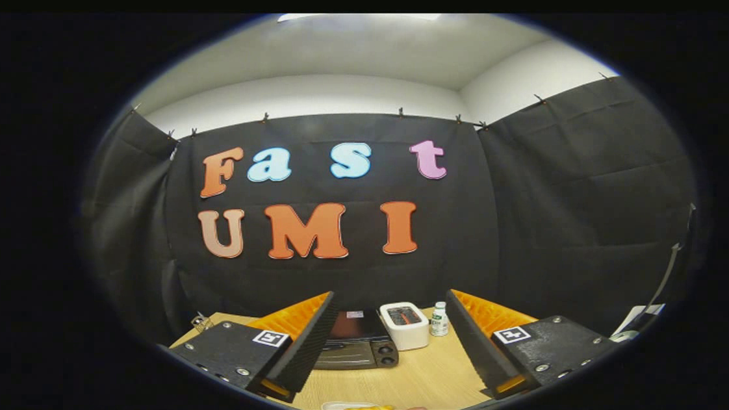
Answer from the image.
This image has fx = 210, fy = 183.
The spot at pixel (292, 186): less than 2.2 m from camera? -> yes
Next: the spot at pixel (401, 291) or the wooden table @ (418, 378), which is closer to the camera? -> the wooden table @ (418, 378)
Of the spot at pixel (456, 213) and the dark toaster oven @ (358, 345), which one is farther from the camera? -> the spot at pixel (456, 213)
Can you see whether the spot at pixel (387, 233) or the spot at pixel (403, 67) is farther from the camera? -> the spot at pixel (403, 67)
